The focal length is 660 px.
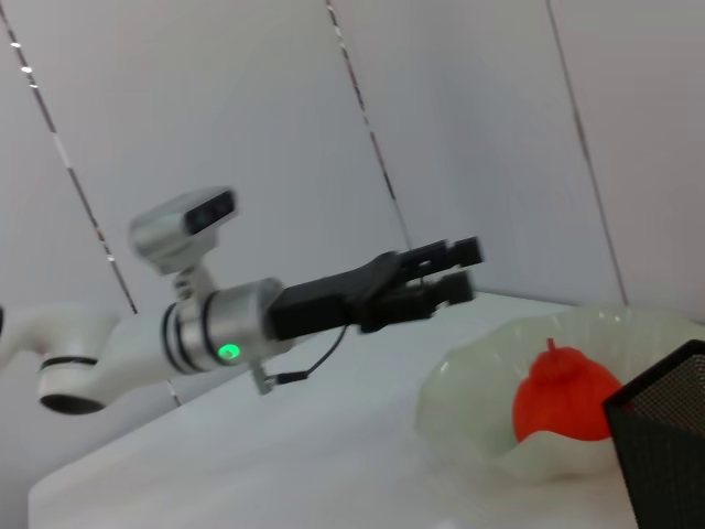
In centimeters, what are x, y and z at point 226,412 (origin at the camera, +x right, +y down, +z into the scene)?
(-16.3, 17.9, 81.6)

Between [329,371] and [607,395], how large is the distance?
1.363 feet

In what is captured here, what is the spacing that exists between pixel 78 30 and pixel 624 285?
2.300 ft

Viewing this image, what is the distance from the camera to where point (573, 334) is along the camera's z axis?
58.8cm

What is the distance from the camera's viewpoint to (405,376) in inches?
28.74

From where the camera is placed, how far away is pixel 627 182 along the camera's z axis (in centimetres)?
61.7

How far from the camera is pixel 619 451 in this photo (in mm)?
341

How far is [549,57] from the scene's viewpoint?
0.64 meters

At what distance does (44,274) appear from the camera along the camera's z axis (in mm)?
832

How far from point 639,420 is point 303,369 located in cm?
58.5

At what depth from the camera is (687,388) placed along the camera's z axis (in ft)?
1.18

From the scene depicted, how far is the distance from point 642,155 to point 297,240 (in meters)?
0.50

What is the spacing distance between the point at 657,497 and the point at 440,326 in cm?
50.9

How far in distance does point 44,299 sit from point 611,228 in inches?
26.22

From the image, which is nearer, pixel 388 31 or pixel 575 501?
pixel 575 501

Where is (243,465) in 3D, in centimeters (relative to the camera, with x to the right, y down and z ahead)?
(-11.4, 19.7, 66.2)

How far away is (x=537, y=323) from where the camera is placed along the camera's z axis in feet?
1.98

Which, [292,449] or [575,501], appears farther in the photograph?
[292,449]

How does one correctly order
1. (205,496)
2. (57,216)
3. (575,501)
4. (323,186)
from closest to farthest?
(575,501), (205,496), (57,216), (323,186)

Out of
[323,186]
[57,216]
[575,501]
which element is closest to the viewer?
[575,501]

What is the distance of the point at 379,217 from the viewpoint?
1006 mm

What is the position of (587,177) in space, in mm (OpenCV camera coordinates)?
(222, -86, 656)

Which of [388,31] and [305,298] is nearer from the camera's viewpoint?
[305,298]
